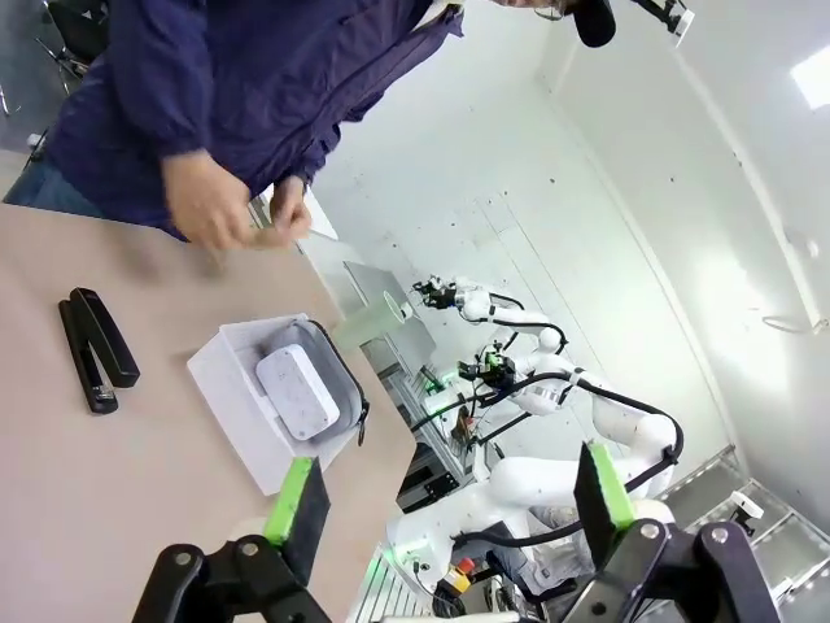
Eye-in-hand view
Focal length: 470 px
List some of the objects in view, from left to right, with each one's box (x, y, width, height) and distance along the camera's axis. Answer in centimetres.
1. black chair: [36, 1, 72, 94], 140.2 cm
2. black stapler: [58, 288, 82, 126], 35.7 cm
3. white storage box: [188, 314, 180, 182], 52.0 cm
4. white power strip: [255, 344, 85, 97], 66.2 cm
5. light green cup: [329, 292, 76, 60], 105.2 cm

